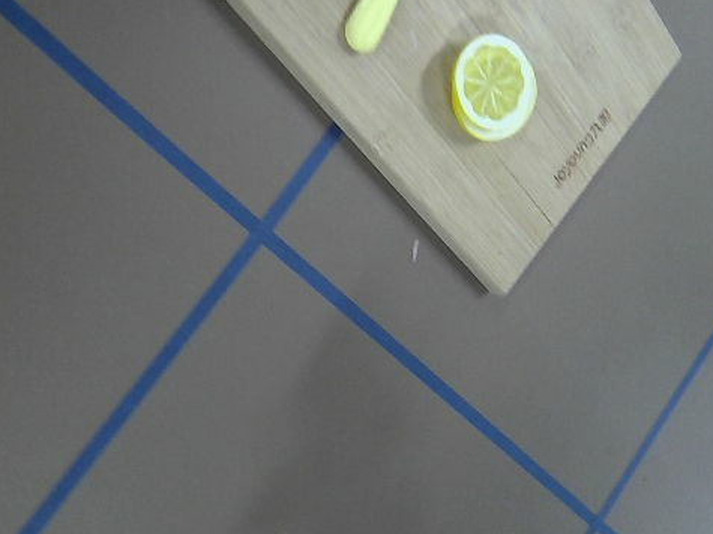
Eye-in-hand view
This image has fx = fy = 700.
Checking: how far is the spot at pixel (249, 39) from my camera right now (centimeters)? Depth: 40.6cm.
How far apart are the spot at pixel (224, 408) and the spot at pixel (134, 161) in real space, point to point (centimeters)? 15.9cm or so.
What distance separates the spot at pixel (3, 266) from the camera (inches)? Around 14.2in.
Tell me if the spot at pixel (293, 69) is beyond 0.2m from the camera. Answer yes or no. yes
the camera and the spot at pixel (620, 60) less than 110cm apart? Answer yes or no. yes
